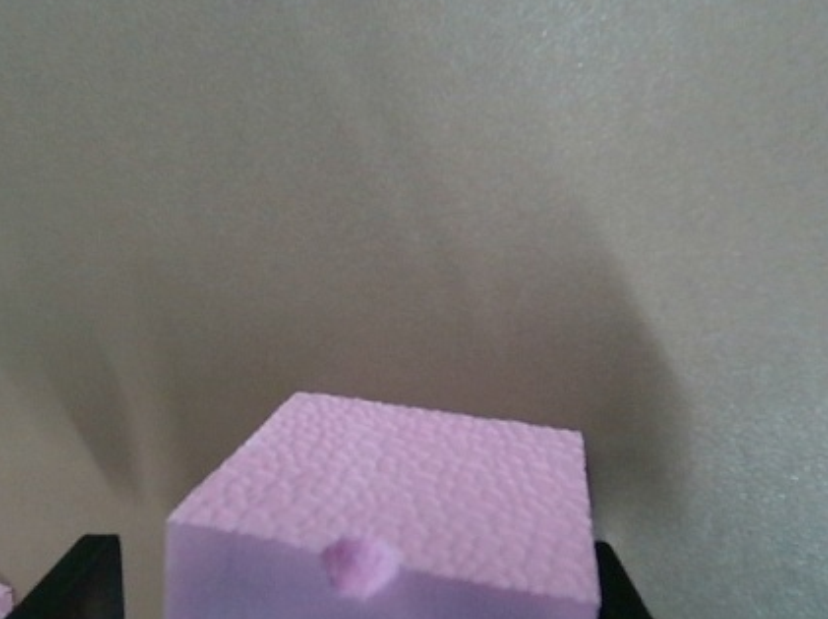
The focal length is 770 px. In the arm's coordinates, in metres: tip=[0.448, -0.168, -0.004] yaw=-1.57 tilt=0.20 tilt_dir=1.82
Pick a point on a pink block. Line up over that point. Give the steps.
Pink block: at (380, 596)
Going straight down, the gripper lands at: (352, 569)
Error right in the picture ≈ 0.020 m
Error up in the picture ≈ 0.029 m (measured parallel to the ground, though from here the point appears below the landing spot)
Picture right, in the arm's axes = (cos(yaw), sin(yaw)) = (cos(-1.57), sin(-1.57)) = (0.001, -1.000)
Picture up, in the arm's axes = (-sin(yaw), cos(yaw)) = (1.000, 0.001)
Move = error right × picture right + error up × picture up = 0.020 × (0.001, -1.000) + 0.029 × (1.000, 0.001) = (0.029, -0.020) m
Goal = tip + move = (0.448, -0.168) + (0.029, -0.020) = (0.477, -0.188) m
Length of the move = √(0.029² + (-0.020)²) = 0.035 m
Lined up before the move (within 0.02 m)? 0.035 ≥ 0.02, so no
